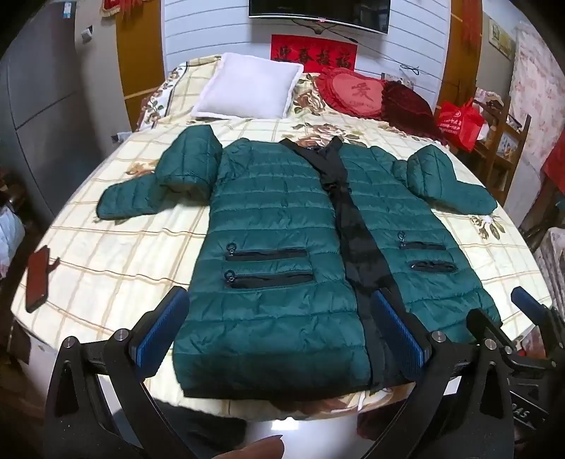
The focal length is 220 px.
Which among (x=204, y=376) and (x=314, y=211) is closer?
(x=204, y=376)

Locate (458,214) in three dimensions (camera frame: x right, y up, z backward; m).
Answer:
(0.448, 0.041, -0.411)

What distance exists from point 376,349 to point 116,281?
365 millimetres

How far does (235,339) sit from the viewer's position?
0.650 ft

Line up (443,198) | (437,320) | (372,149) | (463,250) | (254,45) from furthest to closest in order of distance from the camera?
(254,45) > (372,149) > (443,198) > (463,250) > (437,320)

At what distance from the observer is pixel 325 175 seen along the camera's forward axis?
42.8 cm

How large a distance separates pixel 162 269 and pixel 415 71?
157.9cm

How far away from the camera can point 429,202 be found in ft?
1.356

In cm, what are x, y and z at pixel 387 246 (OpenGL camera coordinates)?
(16.1, -2.3, -29.7)

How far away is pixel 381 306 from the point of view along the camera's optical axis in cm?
9.0

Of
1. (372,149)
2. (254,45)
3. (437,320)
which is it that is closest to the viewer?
(437,320)

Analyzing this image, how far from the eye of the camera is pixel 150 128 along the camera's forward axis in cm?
75.1

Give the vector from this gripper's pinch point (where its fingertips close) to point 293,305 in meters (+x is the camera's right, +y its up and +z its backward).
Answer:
(0.015, -0.046, -0.095)

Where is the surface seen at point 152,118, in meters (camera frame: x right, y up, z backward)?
(-0.583, 0.518, -0.776)

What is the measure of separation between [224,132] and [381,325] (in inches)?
27.66

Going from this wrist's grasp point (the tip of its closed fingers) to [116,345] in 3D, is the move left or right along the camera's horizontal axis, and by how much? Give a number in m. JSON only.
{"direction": "left", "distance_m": 0.059}

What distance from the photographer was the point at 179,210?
1.235 feet

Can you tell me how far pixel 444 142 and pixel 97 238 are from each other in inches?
60.24

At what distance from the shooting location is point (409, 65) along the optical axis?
34.01 inches

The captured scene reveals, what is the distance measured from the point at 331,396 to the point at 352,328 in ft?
0.248

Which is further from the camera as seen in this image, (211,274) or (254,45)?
(254,45)

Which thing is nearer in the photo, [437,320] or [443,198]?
[437,320]

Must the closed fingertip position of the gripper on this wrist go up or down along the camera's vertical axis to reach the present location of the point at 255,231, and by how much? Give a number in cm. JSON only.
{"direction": "up", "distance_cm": 3.4}

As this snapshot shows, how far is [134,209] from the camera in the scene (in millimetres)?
357

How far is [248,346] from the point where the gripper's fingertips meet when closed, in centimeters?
10.6

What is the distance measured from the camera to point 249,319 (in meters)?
0.214

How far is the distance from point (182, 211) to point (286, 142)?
316mm
